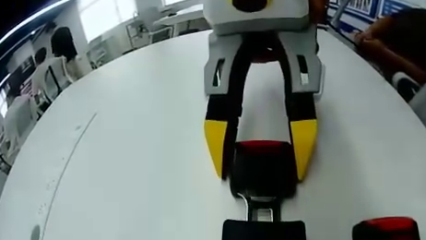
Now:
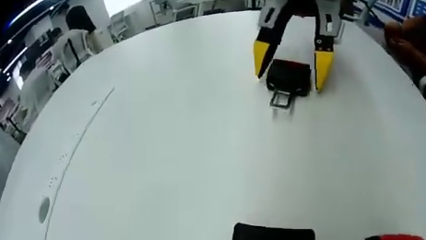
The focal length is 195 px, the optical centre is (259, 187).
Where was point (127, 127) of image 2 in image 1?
[112, 150]
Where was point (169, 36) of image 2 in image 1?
[145, 59]
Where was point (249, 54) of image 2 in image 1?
hidden
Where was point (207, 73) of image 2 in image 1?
[185, 92]
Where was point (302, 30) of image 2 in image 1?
hidden
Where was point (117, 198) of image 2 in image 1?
[107, 217]
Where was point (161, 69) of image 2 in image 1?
[140, 92]
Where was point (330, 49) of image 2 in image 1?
moved
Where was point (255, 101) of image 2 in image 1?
hidden
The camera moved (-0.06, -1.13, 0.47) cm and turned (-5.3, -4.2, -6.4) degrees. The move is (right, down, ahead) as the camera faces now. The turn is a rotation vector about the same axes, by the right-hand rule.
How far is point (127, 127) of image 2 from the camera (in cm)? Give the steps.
Match in image 1: (112, 150)
Lens distortion: too large to triangulate
Depth ~ 20.0 cm
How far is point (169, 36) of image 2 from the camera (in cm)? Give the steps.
Match in image 1: (145, 59)
Lens distortion: too large to triangulate
Depth ~ 35.1 cm
